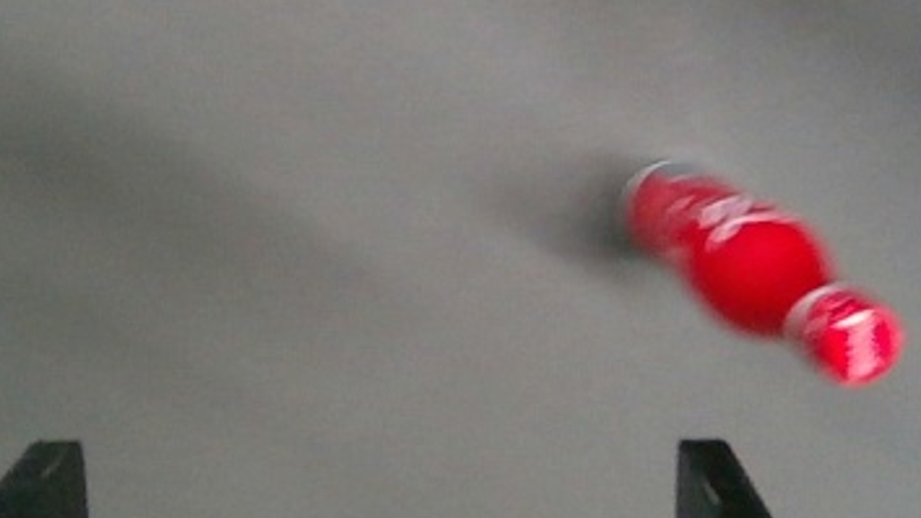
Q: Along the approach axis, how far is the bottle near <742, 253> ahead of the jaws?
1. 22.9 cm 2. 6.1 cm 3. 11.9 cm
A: 1
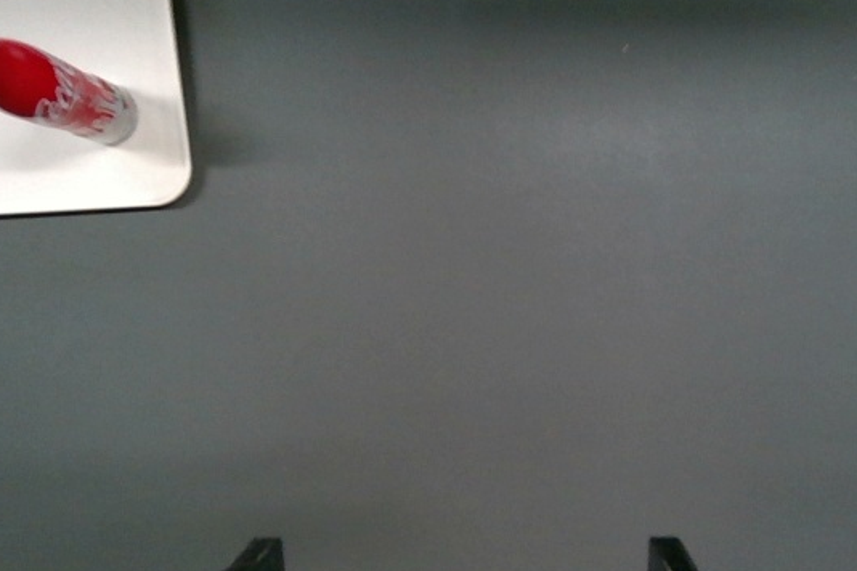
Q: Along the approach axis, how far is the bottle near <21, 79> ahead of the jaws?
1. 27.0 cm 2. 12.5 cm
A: 1
